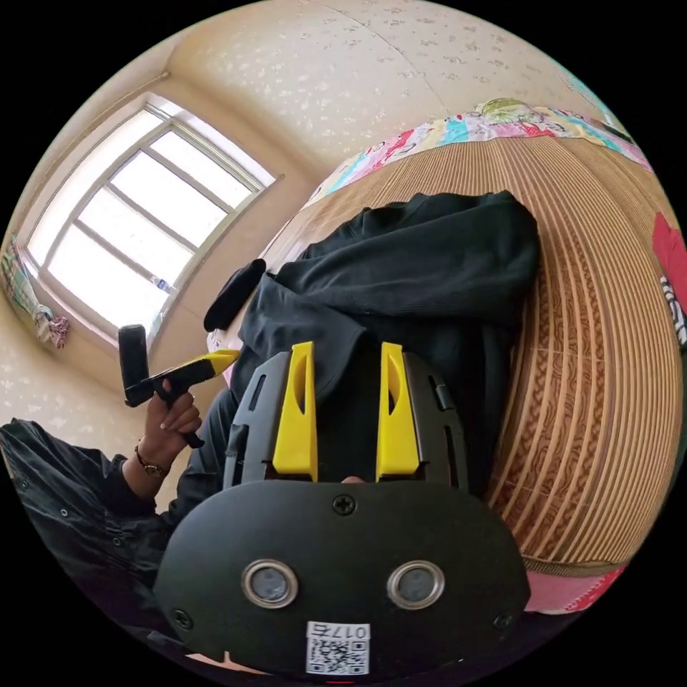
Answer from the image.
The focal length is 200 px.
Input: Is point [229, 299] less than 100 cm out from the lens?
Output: yes
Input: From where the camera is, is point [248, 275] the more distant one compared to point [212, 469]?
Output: yes
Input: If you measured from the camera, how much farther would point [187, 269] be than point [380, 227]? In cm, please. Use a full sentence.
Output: The difference in camera distance, point [187, 269] minus point [380, 227], is 83.4 cm.
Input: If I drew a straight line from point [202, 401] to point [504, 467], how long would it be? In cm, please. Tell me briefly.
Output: As the crow flies, point [202, 401] to point [504, 467] is 170.7 cm.
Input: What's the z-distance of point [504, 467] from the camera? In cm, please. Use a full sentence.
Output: The estimated depth of point [504, 467] from the camera is 9.4 cm.
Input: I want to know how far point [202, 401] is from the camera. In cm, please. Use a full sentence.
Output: From the look of it, point [202, 401] is 128.5 cm from the camera.
